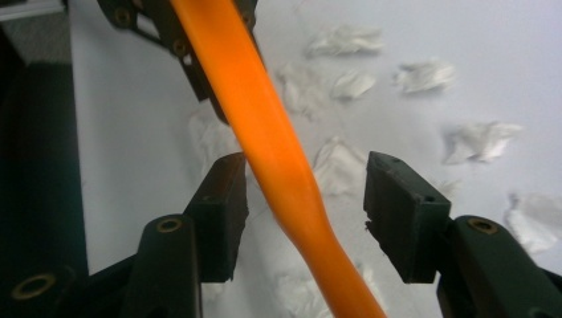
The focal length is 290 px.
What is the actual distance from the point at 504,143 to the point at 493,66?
77 mm

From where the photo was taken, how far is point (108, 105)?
22.6cm

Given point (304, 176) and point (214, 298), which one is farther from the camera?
point (214, 298)

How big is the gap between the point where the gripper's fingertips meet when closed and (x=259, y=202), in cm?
9.9

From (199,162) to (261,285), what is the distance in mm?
97

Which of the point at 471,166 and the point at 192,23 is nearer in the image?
the point at 192,23

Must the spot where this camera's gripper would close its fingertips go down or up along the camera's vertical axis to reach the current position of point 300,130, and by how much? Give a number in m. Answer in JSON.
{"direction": "up", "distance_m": 0.031}

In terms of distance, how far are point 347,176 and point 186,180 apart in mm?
118

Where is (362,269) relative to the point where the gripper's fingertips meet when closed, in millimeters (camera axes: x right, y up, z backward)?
(47, -66, -82)

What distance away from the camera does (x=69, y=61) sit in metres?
0.25

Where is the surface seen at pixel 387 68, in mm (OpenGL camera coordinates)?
(95, 81, -252)

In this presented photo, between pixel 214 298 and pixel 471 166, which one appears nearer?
pixel 214 298

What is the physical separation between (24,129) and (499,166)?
0.37 meters

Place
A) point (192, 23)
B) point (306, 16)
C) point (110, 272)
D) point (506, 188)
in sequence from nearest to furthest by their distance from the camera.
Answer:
point (110, 272) < point (192, 23) < point (506, 188) < point (306, 16)

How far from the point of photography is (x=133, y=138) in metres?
0.22

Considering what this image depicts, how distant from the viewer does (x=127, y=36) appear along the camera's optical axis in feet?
0.81

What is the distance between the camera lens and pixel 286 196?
0.286 ft

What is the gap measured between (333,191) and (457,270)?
0.14m

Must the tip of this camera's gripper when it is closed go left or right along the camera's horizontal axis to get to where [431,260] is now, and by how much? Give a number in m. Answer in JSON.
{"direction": "right", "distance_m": 0.030}

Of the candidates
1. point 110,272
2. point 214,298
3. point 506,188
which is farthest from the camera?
point 506,188

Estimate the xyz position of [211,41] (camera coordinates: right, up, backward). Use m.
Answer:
(-0.020, 0.034, -0.084)

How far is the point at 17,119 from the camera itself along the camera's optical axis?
22.4 cm

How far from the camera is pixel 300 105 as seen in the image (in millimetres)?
234

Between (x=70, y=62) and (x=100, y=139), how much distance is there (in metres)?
0.09

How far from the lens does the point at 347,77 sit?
24.6 centimetres

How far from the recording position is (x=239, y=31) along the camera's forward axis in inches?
3.35

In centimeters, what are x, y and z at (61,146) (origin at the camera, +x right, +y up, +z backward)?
(-16.6, 1.0, -21.7)
